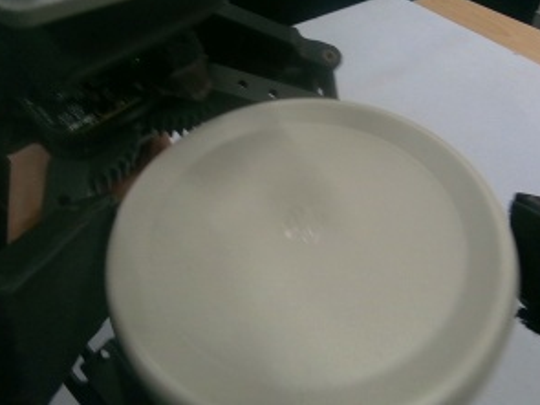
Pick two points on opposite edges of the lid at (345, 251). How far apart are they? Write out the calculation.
Physical size ≈ 7.8 cm
Edges: (108, 251), (515, 251)
Size in pixels = 515 − 108 = 407 px
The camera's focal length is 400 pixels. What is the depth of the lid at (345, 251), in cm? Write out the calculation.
Depth = focal length × physical size ÷ size in pixels = 400 × 7.8 ÷ 407 = 7.7 cm
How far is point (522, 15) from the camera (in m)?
1.591
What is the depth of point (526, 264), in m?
0.084
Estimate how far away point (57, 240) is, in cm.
6.9
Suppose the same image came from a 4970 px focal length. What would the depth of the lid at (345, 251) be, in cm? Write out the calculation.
Depth = focal length × physical size ÷ size in pixels = 4970 × 7.8 ÷ 407 = 95.2 cm
